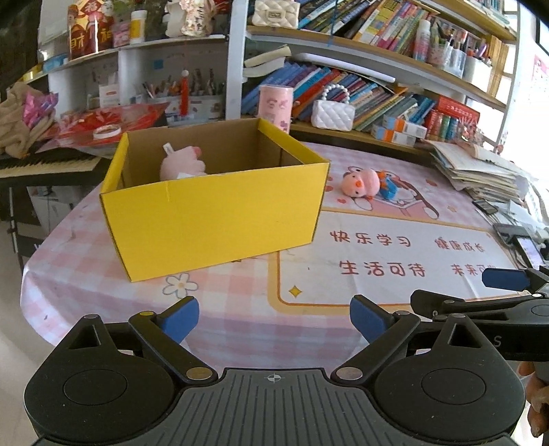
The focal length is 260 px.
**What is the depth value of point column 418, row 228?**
around 40.9 centimeters

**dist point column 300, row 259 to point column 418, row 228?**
around 24.5 centimeters

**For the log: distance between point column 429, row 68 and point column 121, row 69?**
around 97.7 centimeters

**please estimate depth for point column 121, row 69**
around 60.5 centimeters

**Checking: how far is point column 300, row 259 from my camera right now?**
around 32.0 centimeters

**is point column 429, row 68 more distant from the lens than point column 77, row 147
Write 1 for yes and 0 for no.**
1

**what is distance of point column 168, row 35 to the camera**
around 47.7 centimeters

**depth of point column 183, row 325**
around 11.5 centimeters

